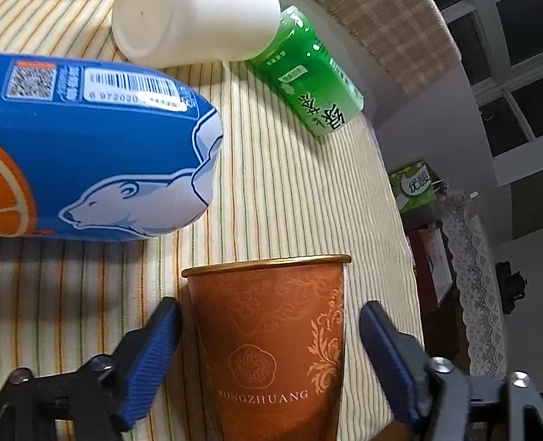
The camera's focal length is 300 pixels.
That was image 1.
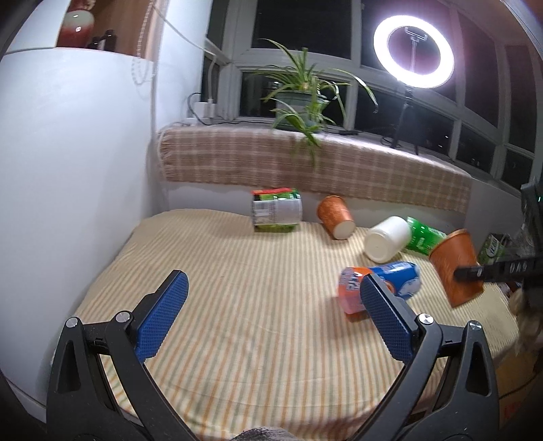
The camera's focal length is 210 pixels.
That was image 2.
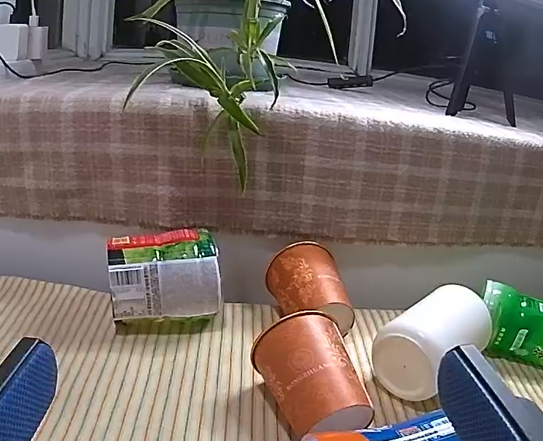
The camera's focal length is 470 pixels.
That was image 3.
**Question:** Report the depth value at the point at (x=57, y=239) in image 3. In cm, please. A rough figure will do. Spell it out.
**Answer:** Forty-seven centimetres.

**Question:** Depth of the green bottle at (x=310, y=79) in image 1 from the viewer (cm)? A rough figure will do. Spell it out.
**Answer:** Twenty-four centimetres.

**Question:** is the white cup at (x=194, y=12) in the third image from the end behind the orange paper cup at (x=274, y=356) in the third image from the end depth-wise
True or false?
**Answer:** True.

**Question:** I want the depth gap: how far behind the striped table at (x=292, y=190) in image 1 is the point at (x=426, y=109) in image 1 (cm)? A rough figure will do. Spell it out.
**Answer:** Twenty-eight centimetres.

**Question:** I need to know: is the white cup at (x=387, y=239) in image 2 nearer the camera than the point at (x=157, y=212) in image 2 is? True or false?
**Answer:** True.

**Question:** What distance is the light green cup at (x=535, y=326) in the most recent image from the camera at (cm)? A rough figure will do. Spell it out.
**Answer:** Thirty-eight centimetres.

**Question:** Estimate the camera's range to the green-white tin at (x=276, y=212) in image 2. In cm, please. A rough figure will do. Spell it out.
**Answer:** Forty-one centimetres.

